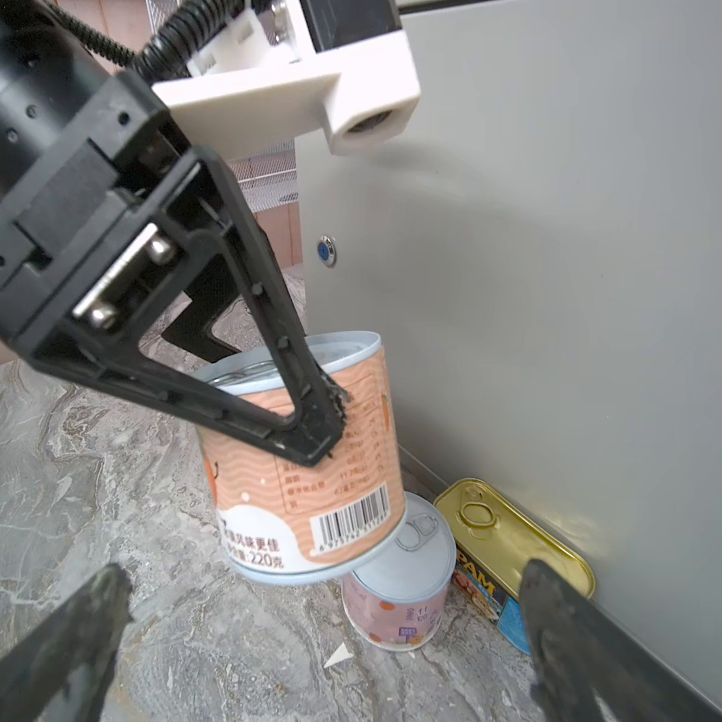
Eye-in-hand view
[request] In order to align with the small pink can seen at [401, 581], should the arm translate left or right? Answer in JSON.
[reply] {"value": "right"}
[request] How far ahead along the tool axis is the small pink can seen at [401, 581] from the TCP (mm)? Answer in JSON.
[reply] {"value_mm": 99}
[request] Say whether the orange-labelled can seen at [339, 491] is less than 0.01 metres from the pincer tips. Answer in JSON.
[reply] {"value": false}
